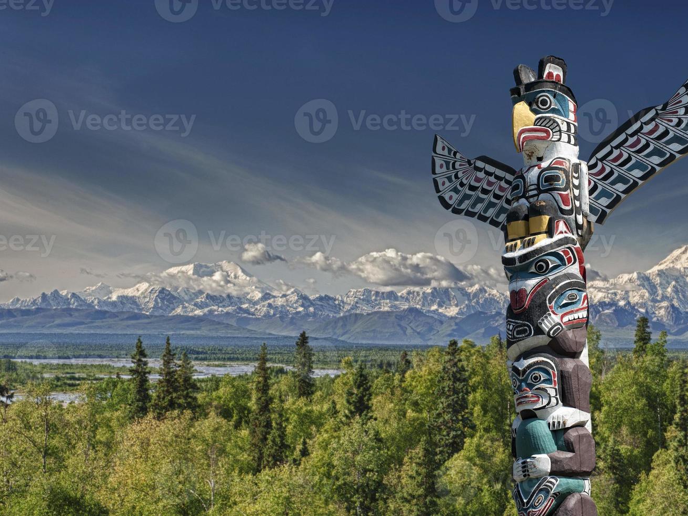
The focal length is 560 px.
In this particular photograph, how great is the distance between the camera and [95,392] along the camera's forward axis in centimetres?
7220

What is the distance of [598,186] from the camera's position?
15158 mm

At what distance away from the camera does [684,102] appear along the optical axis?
14.3 m

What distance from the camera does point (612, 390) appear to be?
184ft

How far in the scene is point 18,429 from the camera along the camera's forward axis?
37850 mm

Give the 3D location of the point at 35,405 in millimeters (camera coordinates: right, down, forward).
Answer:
(-24229, 11607, 44420)

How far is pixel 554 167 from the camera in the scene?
45.9 ft

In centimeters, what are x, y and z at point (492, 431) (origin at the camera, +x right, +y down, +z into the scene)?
(1478, 1719, 5527)

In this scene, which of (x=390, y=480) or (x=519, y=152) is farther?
(x=390, y=480)

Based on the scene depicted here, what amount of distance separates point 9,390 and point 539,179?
231 feet

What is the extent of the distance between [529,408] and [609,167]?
7027 millimetres

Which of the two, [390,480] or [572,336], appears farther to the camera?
[390,480]

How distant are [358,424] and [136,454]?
1703 cm

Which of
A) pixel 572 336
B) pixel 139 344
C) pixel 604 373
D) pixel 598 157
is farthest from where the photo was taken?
pixel 604 373

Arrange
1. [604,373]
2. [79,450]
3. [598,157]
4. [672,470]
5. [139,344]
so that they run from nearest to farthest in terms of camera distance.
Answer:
1. [598,157]
2. [672,470]
3. [79,450]
4. [139,344]
5. [604,373]

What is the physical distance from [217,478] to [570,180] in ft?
97.3

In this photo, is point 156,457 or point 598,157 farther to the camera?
point 156,457

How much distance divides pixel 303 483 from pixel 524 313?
26.3 metres

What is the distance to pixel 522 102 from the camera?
1479cm

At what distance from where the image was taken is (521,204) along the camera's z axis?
14344 mm

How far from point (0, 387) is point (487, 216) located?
64.1 m

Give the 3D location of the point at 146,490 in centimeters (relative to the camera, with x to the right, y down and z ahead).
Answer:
(-1153, 1358, 3284)

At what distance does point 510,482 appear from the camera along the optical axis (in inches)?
1881
